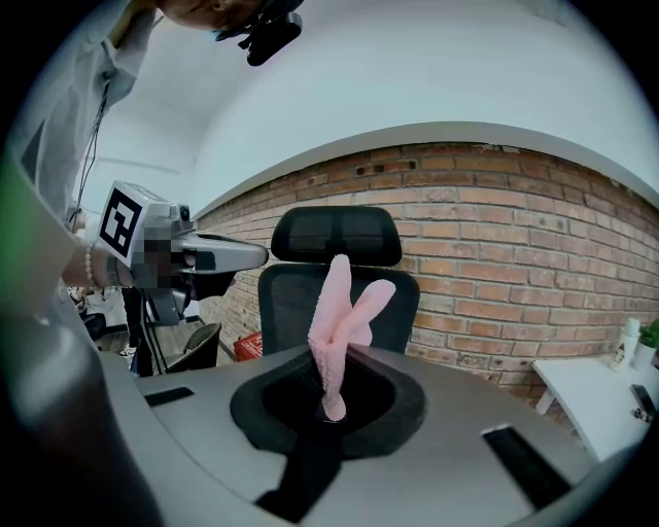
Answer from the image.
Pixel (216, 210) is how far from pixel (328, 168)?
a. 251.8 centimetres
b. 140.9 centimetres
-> b.
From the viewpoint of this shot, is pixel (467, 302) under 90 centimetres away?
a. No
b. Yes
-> b.
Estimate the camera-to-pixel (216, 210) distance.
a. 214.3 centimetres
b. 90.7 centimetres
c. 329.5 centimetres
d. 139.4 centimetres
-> d.
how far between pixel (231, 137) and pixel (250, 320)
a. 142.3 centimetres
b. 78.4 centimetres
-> a.
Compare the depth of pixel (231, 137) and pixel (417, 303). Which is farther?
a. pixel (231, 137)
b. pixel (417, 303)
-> a.
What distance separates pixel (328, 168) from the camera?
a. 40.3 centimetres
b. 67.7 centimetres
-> b.
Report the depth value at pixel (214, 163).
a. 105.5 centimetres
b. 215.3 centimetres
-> a.
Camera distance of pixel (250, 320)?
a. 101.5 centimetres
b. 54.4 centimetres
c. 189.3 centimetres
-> a.
